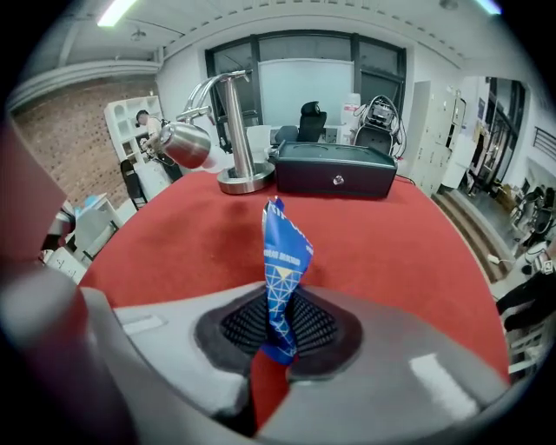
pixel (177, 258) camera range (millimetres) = 160
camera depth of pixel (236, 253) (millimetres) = 165
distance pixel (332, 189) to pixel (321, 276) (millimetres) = 178
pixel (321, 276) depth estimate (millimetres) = 133
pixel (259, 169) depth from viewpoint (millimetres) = 332
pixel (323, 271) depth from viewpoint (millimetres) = 138
